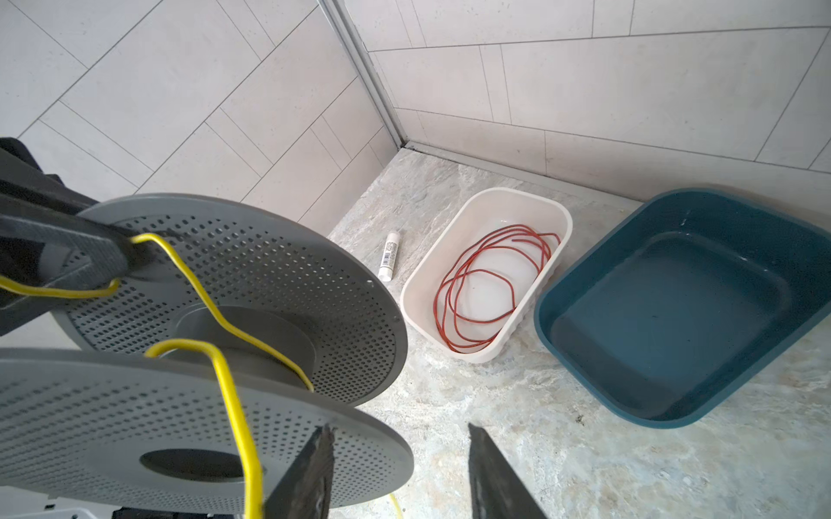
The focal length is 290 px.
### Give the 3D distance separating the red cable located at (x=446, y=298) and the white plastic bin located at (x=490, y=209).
Approx. 6.3 inches

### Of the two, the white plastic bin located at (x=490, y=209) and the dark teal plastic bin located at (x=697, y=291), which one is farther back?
The white plastic bin

